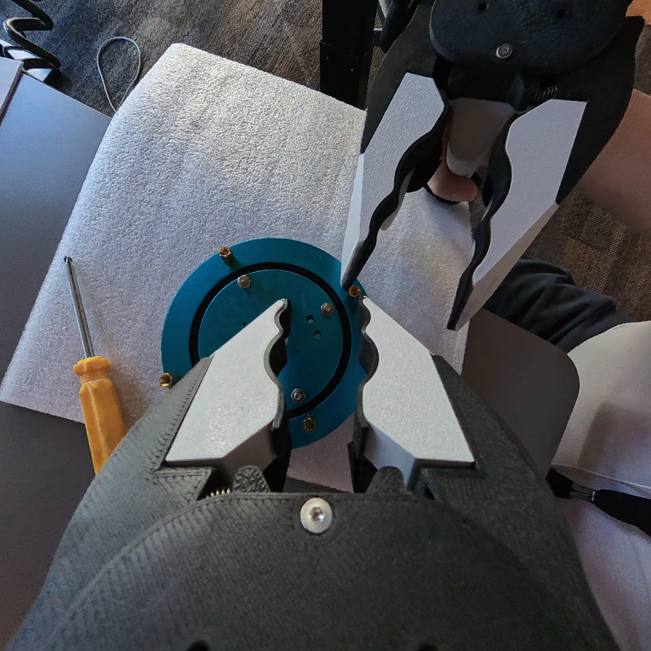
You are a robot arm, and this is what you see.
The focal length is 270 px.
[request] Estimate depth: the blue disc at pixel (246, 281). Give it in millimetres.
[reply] ~156 millimeters
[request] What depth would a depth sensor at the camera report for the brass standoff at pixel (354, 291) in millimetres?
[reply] ~157 millimeters
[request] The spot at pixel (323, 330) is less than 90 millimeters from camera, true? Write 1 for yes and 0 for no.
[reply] 0
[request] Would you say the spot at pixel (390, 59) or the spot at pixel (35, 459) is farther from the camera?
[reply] the spot at pixel (35, 459)
